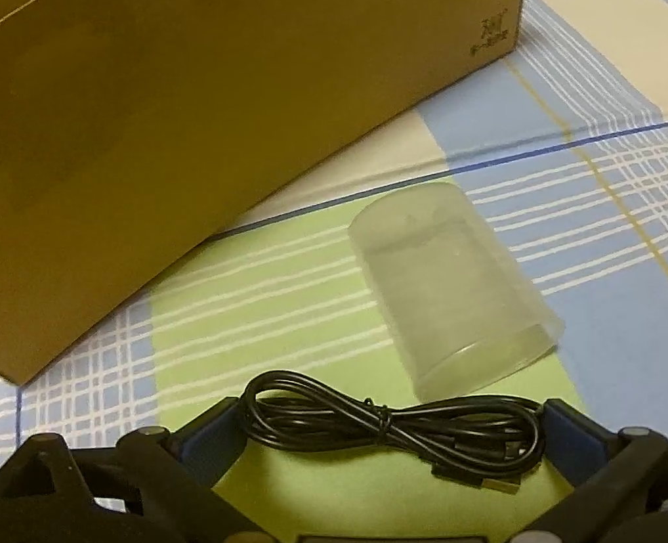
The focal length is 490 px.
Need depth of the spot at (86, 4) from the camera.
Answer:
About 0.107 meters
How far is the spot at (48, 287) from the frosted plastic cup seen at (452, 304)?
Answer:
About 0.148 meters
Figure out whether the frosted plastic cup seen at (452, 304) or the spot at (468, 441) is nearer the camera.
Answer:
The spot at (468, 441)
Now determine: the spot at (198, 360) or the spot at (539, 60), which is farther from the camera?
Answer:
The spot at (539, 60)
